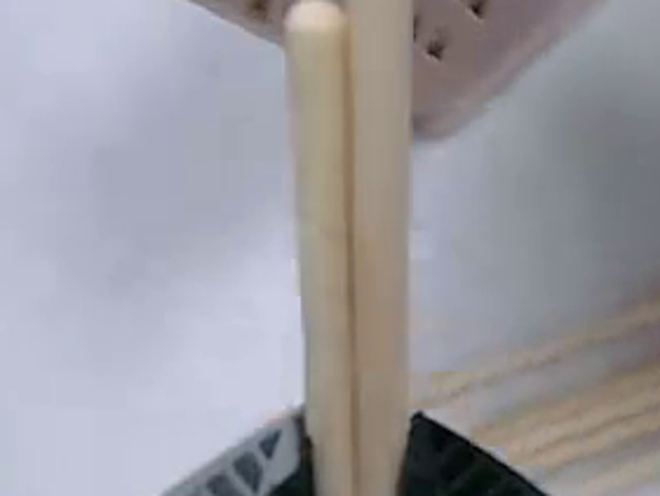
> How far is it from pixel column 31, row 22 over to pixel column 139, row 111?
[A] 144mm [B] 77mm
[B] 77mm
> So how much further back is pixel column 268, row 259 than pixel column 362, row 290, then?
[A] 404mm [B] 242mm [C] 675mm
[B] 242mm
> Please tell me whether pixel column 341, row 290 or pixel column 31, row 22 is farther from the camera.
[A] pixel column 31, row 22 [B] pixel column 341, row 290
[A] pixel column 31, row 22
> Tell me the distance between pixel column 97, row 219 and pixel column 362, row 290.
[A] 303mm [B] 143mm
[A] 303mm
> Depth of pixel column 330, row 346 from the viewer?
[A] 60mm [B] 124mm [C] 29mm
[B] 124mm
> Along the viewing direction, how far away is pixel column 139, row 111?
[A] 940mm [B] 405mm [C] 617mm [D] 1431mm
[B] 405mm
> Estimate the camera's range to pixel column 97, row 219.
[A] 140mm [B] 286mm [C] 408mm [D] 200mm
[C] 408mm
